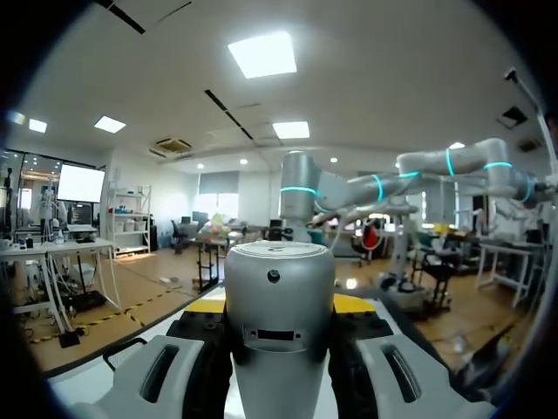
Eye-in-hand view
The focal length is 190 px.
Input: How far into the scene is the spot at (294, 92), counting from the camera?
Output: Measured from the camera, the spot at (294, 92) is 2.02 m away.
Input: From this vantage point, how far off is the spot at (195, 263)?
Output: The depth at the spot at (195, 263) is 3.55 m.
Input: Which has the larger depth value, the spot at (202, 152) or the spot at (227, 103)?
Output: Of the spot at (202, 152) and the spot at (227, 103), the one sitting further away is the spot at (202, 152).
